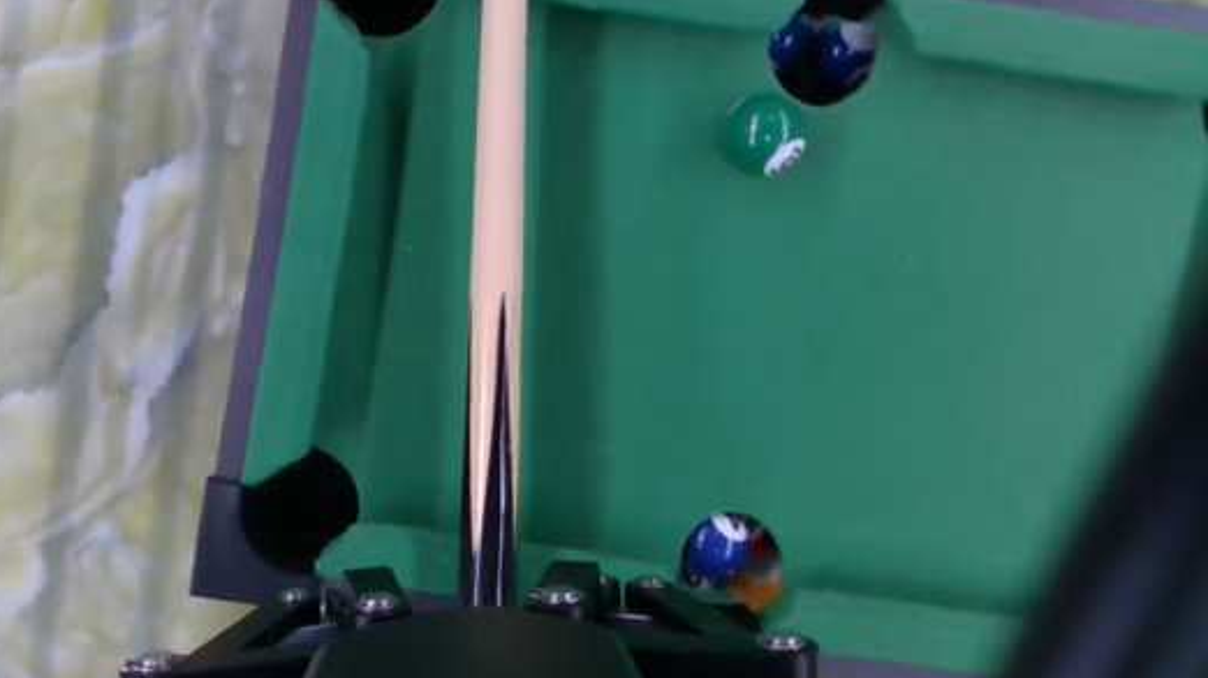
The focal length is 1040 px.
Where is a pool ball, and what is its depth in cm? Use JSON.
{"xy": [716, 547], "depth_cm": 35.8}
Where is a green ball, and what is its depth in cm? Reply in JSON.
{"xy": [762, 128], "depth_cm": 32.7}
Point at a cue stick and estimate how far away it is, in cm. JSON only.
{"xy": [496, 313], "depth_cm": 32.0}
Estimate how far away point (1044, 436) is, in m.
0.353
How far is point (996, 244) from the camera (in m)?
0.350
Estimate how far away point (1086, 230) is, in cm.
35.0
